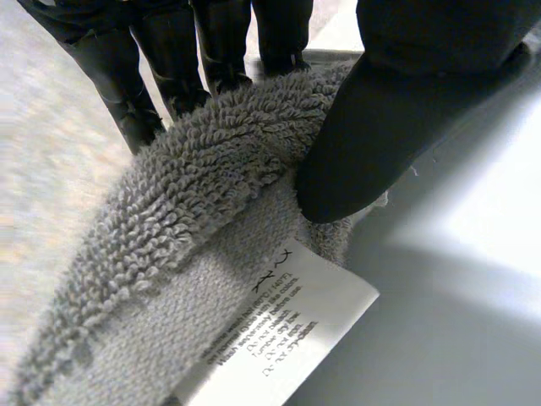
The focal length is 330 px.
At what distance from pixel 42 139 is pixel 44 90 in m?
0.077

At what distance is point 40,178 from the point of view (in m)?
0.516

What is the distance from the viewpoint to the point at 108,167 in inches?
22.06

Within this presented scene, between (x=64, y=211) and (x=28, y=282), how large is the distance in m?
0.122

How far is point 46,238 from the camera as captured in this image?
52.5 centimetres

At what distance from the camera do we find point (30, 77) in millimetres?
501

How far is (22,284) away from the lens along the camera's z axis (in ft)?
1.687

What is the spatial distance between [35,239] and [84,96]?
24.3 centimetres

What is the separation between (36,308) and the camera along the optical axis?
0.525 m

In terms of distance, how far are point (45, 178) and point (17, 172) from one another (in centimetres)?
3.6

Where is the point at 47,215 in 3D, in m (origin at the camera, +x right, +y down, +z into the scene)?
(-0.356, 0.015, 0.524)

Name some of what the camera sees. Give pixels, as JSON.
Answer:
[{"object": "white printed care label", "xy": [287, 338]}]

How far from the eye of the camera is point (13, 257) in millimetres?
506

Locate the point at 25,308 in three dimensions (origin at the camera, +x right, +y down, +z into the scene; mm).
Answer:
(-387, 162, 519)

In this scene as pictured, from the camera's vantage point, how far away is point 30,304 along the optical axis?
521 millimetres
